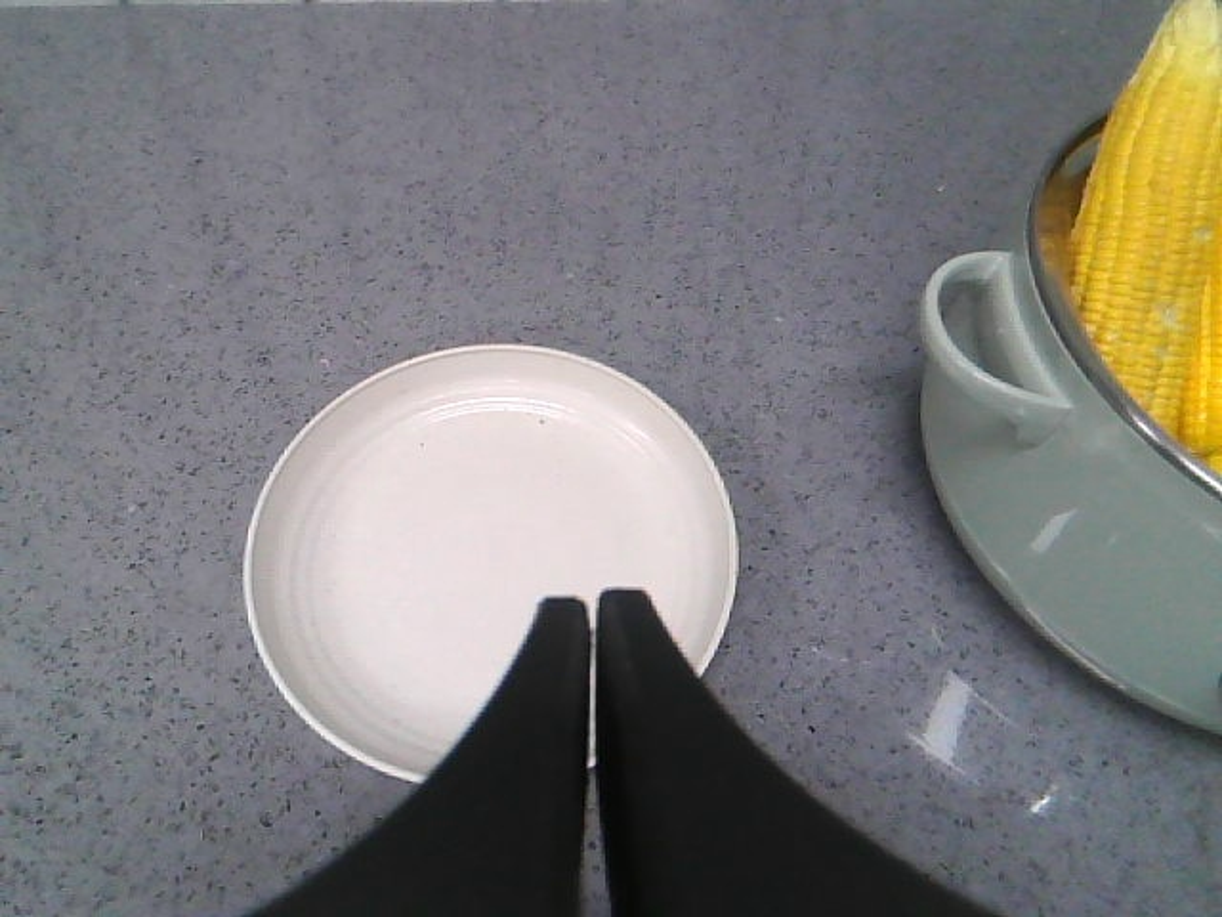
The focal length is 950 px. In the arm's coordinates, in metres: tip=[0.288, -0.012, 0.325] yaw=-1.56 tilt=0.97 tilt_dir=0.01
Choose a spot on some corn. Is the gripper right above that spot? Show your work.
Corn: at (1152, 199)
Going straight down, the gripper lands at: (568, 857)
Gap right in the image: about 0.205 m
Gap up in the image: about 0.210 m
Image right, in the arm's axes = (cos(yaw), sin(yaw)) = (cos(-1.56), sin(-1.56)) = (0.011, -1.000)
Image up, in the arm's axes = (-sin(yaw), cos(yaw)) = (1.000, 0.011)
Move = gap right * image right + gap up * image up = 0.205 * (0.011, -1.000) + 0.210 * (1.000, 0.011) = (0.212, -0.203) m
Target = tip + move = (0.288, -0.012) + (0.212, -0.203) = (0.500, -0.215) m
Length of the move = sqrt(0.212^2 + (-0.203)^2) = 0.294 m
Lined up (within 0.02 m)? 0.294 >= 0.02, so no
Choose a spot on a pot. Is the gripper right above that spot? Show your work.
Pot: at (1079, 507)
Going straight down, the gripper lands at: (568, 857)
Gap right in the image: about 0.173 m
Gap up in the image: about 0.112 m
Image right, in the arm's axes = (cos(yaw), sin(yaw)) = (cos(-1.56), sin(-1.56)) = (0.011, -1.000)
Image up, in the arm's axes = (-sin(yaw), cos(yaw)) = (1.000, 0.011)
Move = gap right * image right + gap up * image up = 0.173 * (0.011, -1.000) + 0.112 * (1.000, 0.011) = (0.114, -0.172) m
Target = tip + move = (0.288, -0.012) + (0.114, -0.172) = (0.402, -0.184) m
Length of the move = sqrt(0.114^2 + (-0.172)^2) = 0.206 m
Lined up (within 0.02 m)? 0.206 >= 0.02, so no
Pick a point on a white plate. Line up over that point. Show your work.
White plate: at (478, 482)
Going straight down, the gripper lands at: (568, 857)
Gap right in the image: about -0.038 m
Gap up in the image: about 0.168 m
Image right, in the arm's axes = (cos(yaw), sin(yaw)) = (cos(-1.56), sin(-1.56)) = (0.011, -1.000)
Image up, in the arm's axes = (-sin(yaw), cos(yaw)) = (1.000, 0.011)
Move = gap right * image right + gap up * image up = -0.038 * (0.011, -1.000) + 0.168 * (1.000, 0.011) = (0.168, 0.040) m
Target = tip + move = (0.288, -0.012) + (0.168, 0.040) = (0.456, 0.028) m
Length of the move = sqrt(0.168^2 + 0.040^2) = 0.173 m
Already lined up (within 0.02 m)? 0.173 >= 0.02, so no
